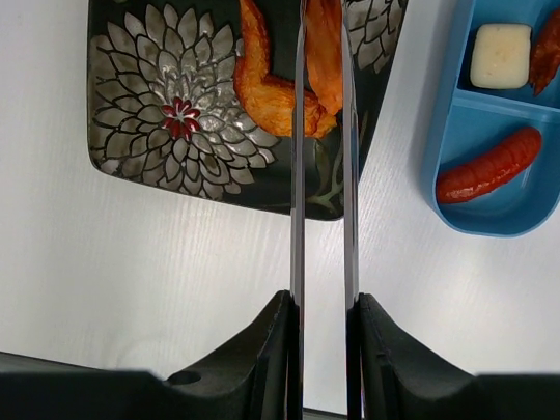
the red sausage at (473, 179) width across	27 mm
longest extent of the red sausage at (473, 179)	89 mm
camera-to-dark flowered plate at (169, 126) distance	291 mm
